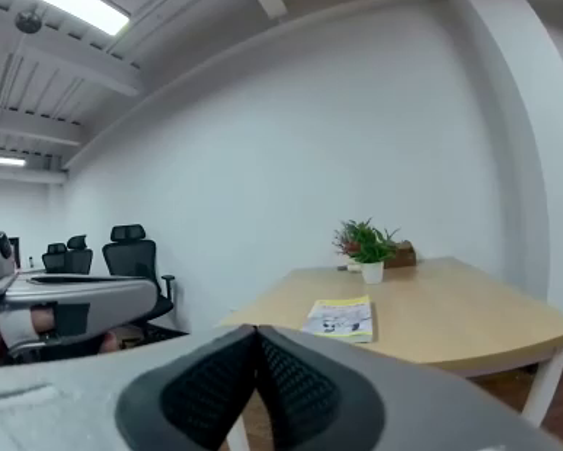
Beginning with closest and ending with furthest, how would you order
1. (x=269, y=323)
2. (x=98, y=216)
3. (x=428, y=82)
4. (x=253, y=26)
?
(x=269, y=323), (x=428, y=82), (x=253, y=26), (x=98, y=216)

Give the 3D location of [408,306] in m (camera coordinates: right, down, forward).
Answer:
(0.412, 0.261, 0.649)

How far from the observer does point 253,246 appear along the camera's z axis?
1645mm

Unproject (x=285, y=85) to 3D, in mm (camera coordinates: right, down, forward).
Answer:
(52, -1069, 1493)

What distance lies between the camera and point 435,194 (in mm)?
1203

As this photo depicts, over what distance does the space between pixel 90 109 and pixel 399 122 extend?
3.830 metres

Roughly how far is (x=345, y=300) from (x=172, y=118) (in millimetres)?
2222

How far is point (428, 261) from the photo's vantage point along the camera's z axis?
117.2cm

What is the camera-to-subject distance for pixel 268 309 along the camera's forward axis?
2.578 feet

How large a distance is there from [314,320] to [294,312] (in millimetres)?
130

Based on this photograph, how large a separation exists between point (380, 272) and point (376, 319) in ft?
1.220

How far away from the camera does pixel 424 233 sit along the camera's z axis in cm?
123.6

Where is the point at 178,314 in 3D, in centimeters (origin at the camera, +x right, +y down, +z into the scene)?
(-102.4, 91.7, 197.8)

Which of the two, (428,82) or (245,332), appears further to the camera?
(428,82)

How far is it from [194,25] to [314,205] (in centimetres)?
206.0

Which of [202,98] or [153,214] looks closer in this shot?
[202,98]

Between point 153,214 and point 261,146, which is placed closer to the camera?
point 261,146

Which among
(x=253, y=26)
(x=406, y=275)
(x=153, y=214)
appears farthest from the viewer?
(x=153, y=214)

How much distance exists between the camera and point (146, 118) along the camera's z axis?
2.073 meters

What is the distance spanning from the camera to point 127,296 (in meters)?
0.121

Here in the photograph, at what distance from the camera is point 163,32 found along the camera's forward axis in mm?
1509

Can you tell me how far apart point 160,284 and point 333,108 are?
2.224 metres

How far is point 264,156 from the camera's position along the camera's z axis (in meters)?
1.582
